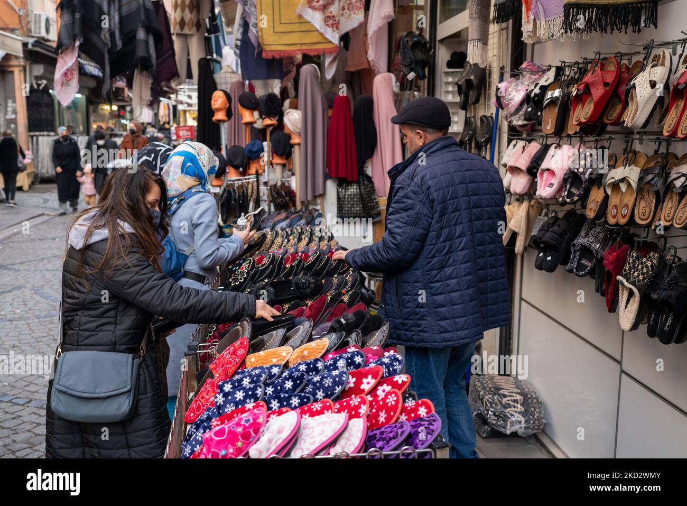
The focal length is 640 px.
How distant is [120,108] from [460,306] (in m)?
26.4

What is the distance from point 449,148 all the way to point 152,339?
64.1 inches

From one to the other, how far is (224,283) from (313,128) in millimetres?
2864

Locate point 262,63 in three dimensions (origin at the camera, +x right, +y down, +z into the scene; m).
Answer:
(-0.79, -1.86, 6.29)

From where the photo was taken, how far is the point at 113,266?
2303 mm

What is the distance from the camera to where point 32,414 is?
4504 mm

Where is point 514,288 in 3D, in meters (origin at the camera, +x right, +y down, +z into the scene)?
(1.26, 0.26, 4.70)

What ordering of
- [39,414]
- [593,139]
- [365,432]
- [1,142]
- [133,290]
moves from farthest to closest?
1. [1,142]
2. [39,414]
3. [593,139]
4. [133,290]
5. [365,432]

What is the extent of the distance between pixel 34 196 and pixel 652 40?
61.3 feet

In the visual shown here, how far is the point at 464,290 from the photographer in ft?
9.86

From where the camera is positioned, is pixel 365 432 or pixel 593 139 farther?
pixel 593 139

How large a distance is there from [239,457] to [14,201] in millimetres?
16338

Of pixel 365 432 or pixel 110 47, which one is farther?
pixel 110 47

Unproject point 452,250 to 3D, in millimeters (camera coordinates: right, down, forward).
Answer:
(512, -10, 2994)

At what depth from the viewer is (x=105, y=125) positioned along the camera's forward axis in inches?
990

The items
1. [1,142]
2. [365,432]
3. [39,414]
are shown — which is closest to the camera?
[365,432]

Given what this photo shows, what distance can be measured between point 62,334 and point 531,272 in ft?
10.3

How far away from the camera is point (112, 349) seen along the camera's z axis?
2365 mm

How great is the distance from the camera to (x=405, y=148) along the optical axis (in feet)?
21.8

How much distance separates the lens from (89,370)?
2316 millimetres

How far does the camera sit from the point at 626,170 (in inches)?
116

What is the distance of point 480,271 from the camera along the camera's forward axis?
3.11 meters

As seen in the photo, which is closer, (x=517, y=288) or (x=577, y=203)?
(x=577, y=203)
